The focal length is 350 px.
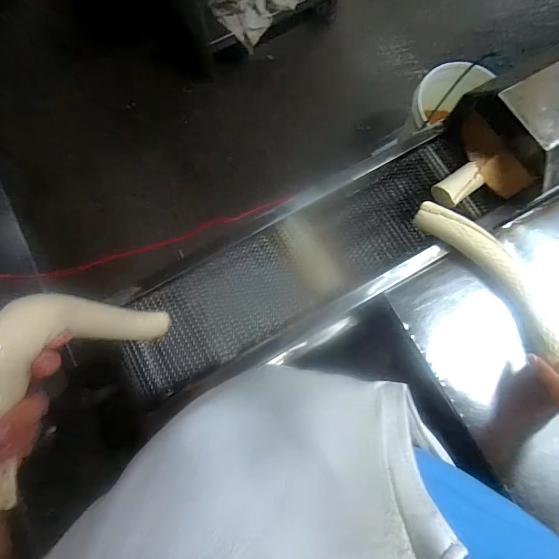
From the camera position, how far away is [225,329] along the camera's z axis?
0.582 metres

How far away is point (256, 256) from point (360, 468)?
430 mm

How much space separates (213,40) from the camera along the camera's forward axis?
59.00 inches

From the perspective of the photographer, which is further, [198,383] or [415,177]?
[415,177]

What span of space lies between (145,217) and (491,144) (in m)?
1.579

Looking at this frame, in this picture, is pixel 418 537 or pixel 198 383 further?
pixel 198 383

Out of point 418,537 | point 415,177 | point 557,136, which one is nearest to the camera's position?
point 418,537

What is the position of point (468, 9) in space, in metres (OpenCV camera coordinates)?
(0.939, -1.341, 1.723)

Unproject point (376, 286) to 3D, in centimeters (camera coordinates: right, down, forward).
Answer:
(16.5, 1.1, 58.6)

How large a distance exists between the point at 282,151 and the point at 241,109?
297 millimetres

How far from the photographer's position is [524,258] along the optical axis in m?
0.585

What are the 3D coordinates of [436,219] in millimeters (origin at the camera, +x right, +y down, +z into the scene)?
(256, -98, 567)

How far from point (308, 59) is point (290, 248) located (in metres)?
1.506

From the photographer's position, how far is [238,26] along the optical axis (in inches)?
58.21

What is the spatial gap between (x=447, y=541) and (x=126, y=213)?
5.879 feet

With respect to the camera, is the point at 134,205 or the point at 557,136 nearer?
the point at 557,136

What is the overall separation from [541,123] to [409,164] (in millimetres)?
205

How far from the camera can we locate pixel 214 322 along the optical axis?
585mm

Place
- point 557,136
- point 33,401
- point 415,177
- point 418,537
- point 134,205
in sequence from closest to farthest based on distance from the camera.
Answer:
point 418,537 → point 33,401 → point 557,136 → point 415,177 → point 134,205

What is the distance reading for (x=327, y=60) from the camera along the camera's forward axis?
1734mm

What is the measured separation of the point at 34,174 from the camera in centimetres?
137.3

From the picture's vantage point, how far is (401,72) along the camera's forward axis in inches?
68.61

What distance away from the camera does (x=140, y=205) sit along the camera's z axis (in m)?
1.742
